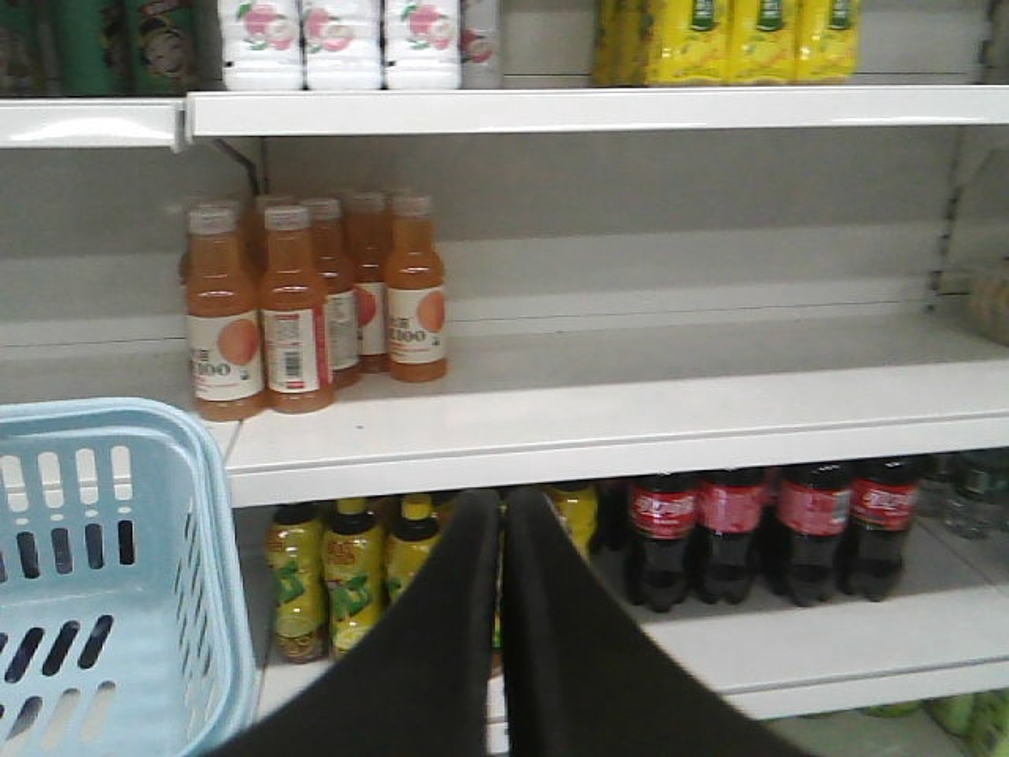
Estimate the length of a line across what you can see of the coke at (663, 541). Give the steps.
Physical size: about 6.5 cm
Edge pixels: (629, 539), (686, 543)
Apparent size = sqrt((686 - 629)^2 + (543 - 539)^2) = 57 px
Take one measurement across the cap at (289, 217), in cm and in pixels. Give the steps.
Physical size: about 3.8 cm
Edge pixels: (265, 217), (308, 217)
Apparent size = 308 - 265 = 43 px
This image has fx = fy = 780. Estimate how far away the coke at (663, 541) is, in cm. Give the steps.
Distance = focal length * physical size / apparent size = 780 * 6.5 / 57 = 88.9 cm
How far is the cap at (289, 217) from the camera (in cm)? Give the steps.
Distance = focal length * physical size / apparent size = 780 * 3.8 / 43 = 68.9 cm
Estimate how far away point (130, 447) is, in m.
0.402
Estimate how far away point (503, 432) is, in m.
0.721
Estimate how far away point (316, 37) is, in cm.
62.9
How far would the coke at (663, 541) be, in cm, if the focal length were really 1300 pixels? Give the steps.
Distance = focal length * physical size / apparent size = 1300 * 6.5 / 57 = 148.2 cm
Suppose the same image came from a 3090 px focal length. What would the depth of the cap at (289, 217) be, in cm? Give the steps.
Distance = focal length * physical size / apparent size = 3090 * 3.8 / 43 = 273.1 cm
